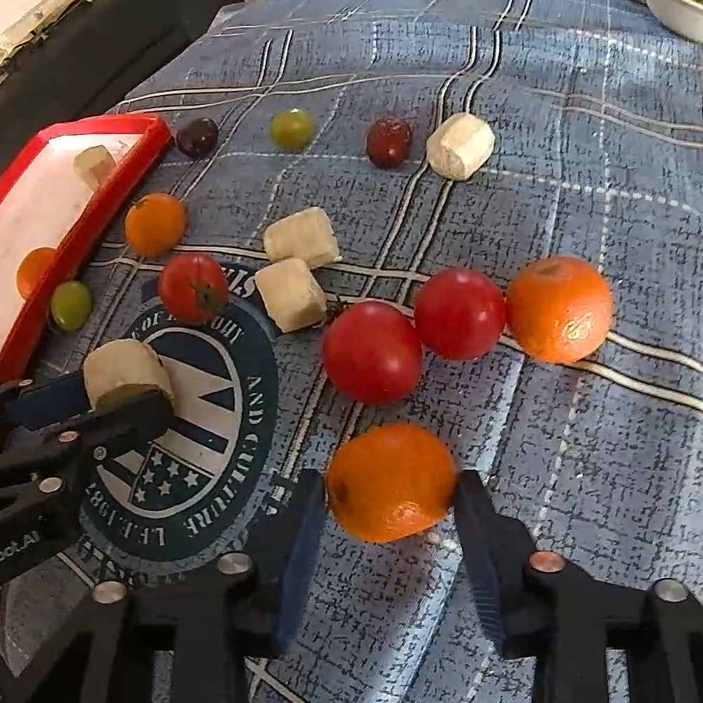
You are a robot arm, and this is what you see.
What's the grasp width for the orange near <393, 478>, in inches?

1.4 in

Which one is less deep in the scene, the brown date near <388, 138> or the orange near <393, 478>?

the orange

